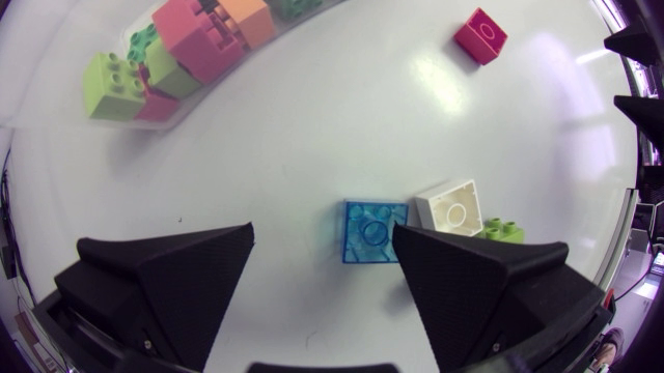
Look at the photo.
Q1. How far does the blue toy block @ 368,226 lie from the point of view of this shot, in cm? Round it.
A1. 12 centimetres.

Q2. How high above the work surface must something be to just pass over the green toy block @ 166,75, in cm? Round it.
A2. 6 centimetres.

